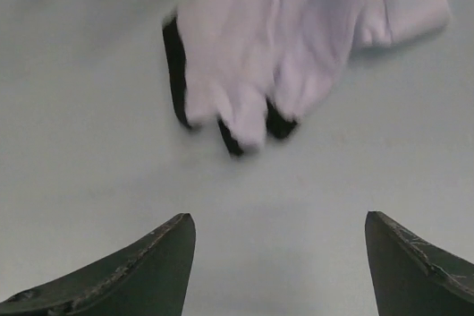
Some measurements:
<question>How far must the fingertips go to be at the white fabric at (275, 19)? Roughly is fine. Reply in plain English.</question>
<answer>The white fabric at (275, 19) is 0.17 m away.</answer>
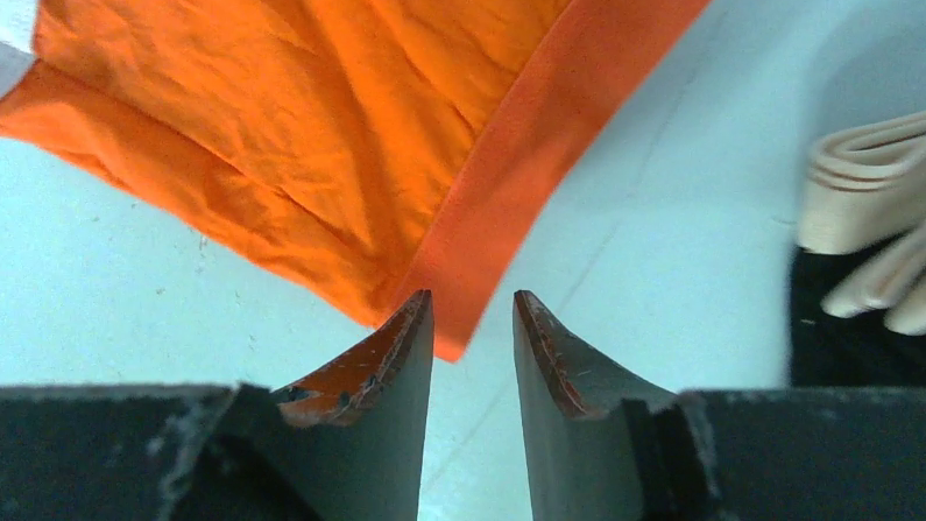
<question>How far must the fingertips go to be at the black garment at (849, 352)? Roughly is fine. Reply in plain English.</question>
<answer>The black garment at (849, 352) is 0.13 m away.</answer>
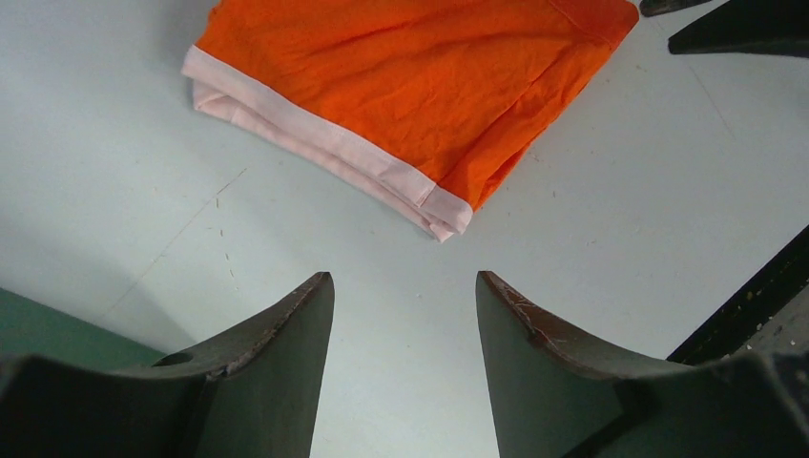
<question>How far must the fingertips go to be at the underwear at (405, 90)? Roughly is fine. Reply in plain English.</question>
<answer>The underwear at (405, 90) is 0.15 m away.</answer>
